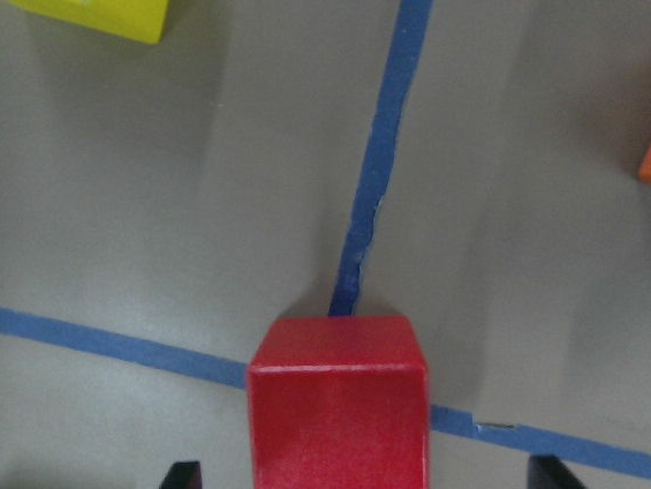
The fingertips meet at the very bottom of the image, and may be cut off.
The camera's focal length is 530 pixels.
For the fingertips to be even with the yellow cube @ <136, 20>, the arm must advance 0.9 centimetres.
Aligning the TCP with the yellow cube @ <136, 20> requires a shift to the left.
